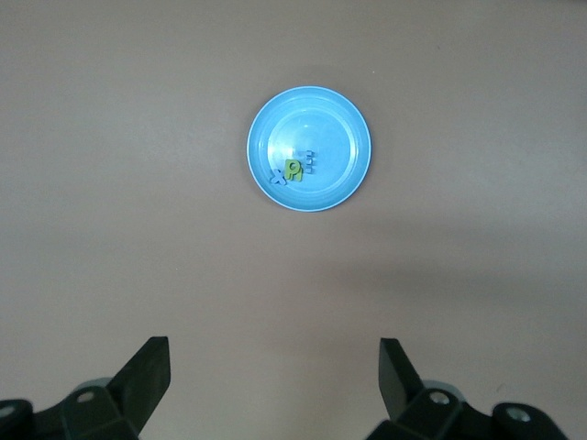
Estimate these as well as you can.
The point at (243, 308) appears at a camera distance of 63.3 cm.
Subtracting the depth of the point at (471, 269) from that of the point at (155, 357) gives -47.8 cm.
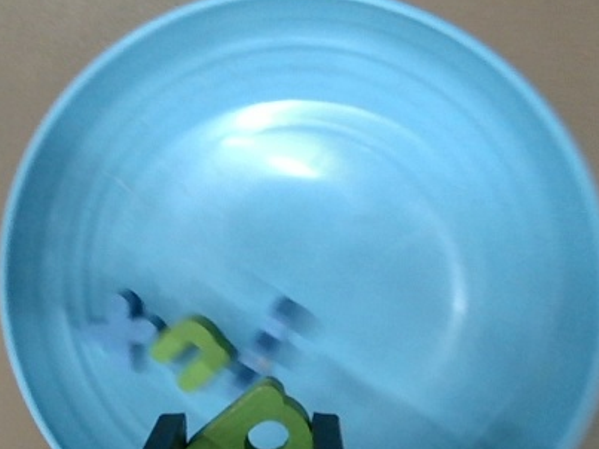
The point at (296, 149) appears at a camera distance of 19.7 cm.
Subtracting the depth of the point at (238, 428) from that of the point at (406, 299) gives 5.5 cm.
